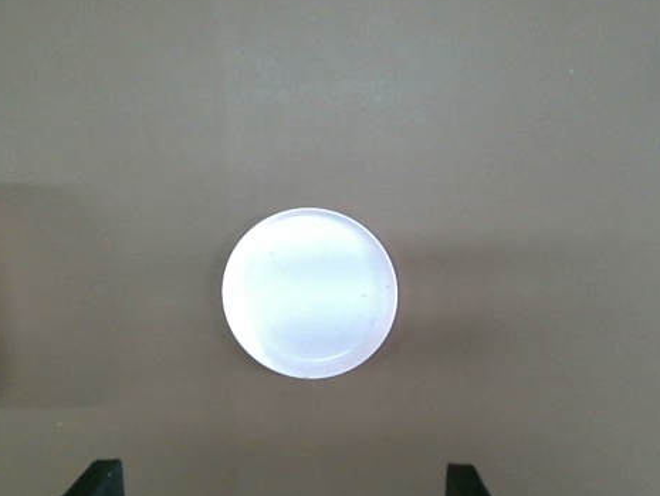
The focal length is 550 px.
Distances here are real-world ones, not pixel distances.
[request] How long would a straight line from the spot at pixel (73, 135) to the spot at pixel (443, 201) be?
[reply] Roughly 393 millimeters in a straight line.
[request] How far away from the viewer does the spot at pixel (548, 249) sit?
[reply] 578 millimeters or so.
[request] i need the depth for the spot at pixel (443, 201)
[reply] Estimated at 574 millimeters.
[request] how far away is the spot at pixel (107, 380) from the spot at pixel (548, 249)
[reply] Roughly 510 millimeters.
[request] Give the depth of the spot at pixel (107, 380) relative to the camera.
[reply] Estimated at 619 millimeters.
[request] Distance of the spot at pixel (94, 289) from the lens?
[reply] About 603 millimeters from the camera.
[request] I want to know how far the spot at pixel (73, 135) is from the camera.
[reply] I'd say 578 millimeters.
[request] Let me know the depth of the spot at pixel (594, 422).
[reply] Its depth is about 605 millimeters.
